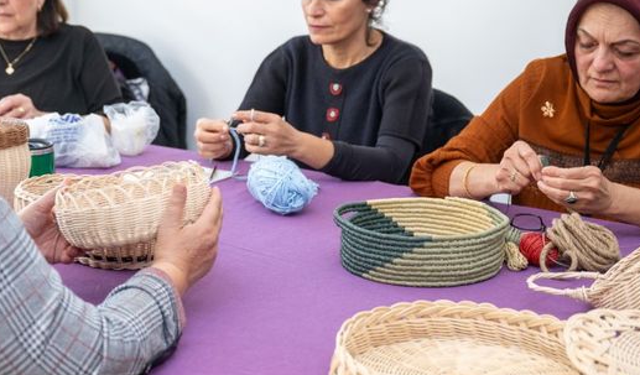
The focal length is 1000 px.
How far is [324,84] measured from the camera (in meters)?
2.85

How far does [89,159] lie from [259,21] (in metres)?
1.90

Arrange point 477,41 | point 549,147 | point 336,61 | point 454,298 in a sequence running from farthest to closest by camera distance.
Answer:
1. point 477,41
2. point 336,61
3. point 549,147
4. point 454,298

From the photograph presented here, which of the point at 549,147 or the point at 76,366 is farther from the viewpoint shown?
the point at 549,147

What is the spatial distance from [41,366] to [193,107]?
3.36 metres

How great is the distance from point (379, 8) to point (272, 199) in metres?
1.36

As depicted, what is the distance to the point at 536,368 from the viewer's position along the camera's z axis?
4.52ft

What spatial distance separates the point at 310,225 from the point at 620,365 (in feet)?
2.77

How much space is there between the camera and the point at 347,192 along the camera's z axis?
7.48 feet

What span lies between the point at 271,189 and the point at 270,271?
1.10 feet

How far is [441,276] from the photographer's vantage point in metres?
1.66

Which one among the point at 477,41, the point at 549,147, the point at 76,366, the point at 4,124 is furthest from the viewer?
the point at 477,41

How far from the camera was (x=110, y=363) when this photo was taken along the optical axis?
124 centimetres

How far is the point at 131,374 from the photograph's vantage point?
50.5 inches

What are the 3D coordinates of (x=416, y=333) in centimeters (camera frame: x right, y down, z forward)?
(14, 21, 147)

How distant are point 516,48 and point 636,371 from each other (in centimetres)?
242

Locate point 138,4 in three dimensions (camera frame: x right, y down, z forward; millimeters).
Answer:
(-830, -837, 4523)

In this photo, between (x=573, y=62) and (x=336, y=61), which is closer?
(x=573, y=62)

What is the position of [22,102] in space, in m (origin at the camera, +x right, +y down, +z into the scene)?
(-0.79, -0.23, 2.63)

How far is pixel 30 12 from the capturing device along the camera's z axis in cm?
317

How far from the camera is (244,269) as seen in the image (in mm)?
1724

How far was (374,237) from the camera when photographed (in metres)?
1.66

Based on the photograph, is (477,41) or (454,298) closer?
(454,298)
